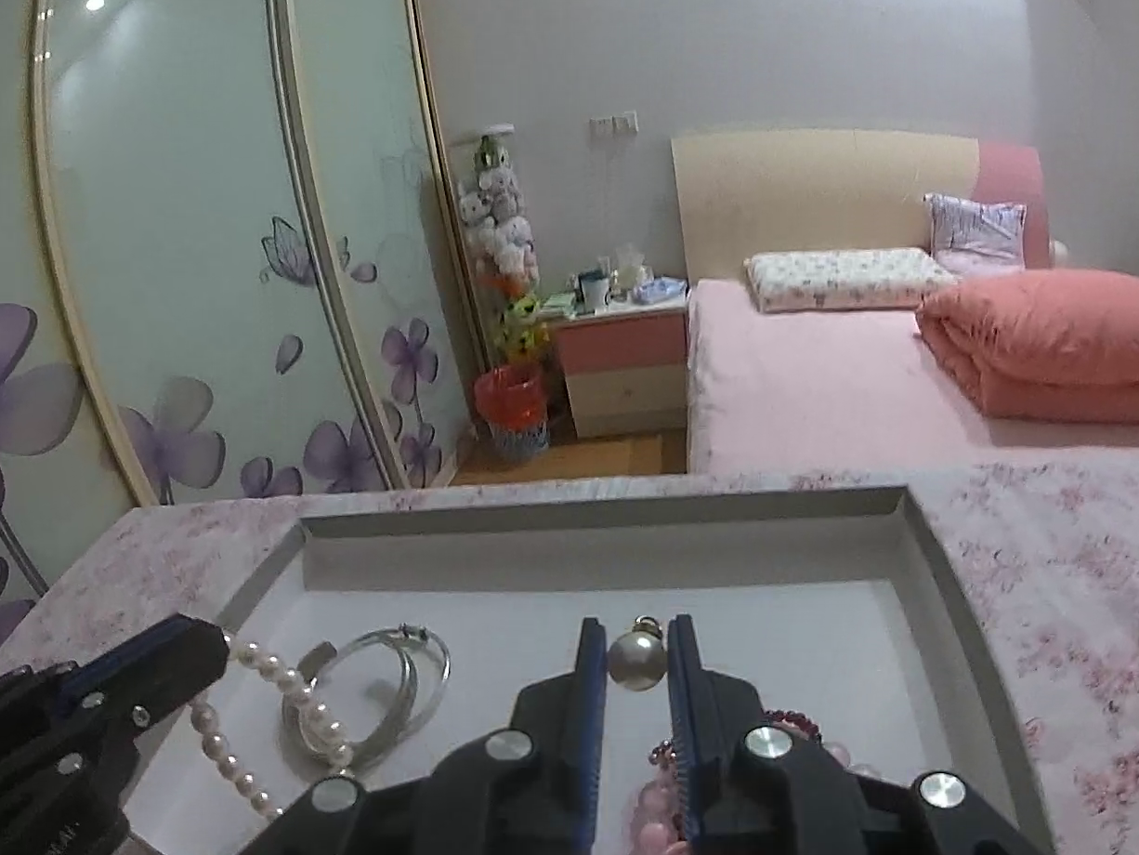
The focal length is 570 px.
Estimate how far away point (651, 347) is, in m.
1.890
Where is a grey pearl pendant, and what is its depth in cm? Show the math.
Position in the image: (636, 660)
Endpoints: (616, 681), (662, 635)
Span in the image = sqrt((662 - 616)^2 + (681 - 635)^2) = 65 px
Physical span: about 1.4 cm
Distance = focal length * physical span / span in the image = 570 * 1.4 / 65 = 12.3 cm
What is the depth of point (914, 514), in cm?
23.3
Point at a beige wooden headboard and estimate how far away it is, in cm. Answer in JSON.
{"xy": [760, 190], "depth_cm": 181.3}
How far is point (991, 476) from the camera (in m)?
0.297
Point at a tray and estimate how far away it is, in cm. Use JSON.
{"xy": [827, 597], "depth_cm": 23.8}
